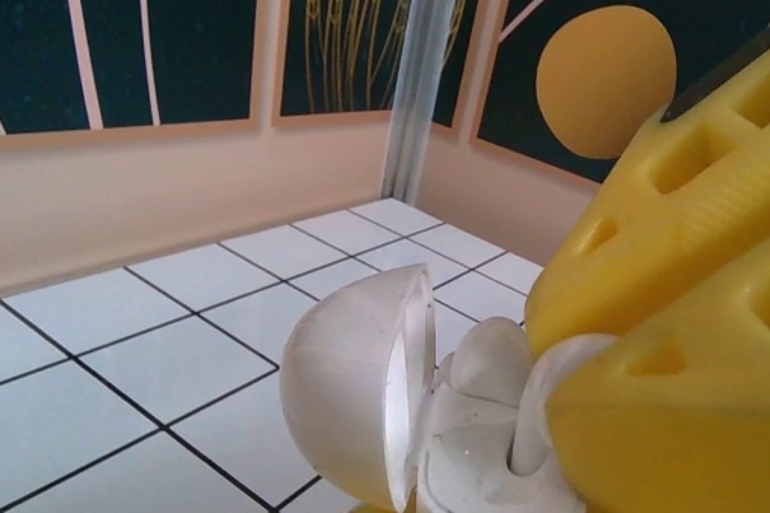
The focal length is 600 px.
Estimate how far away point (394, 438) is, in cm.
6.7
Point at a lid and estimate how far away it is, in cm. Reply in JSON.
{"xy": [357, 363], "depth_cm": 6.7}
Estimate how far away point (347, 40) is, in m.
0.715
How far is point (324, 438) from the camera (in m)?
0.067
